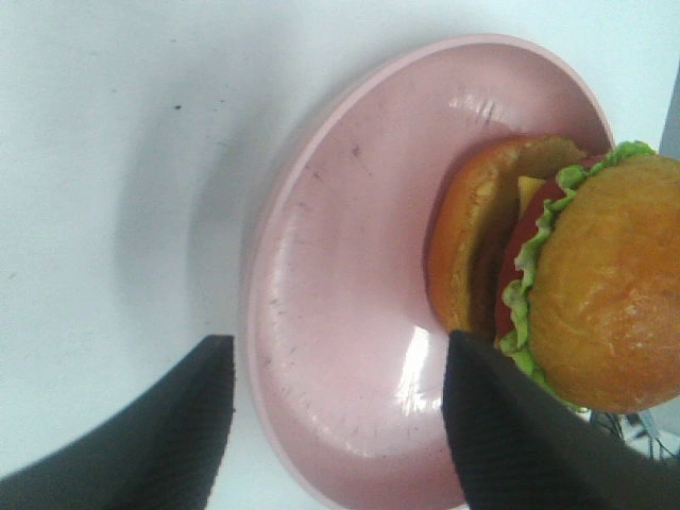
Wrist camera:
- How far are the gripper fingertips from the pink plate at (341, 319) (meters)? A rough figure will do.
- About 0.10 m
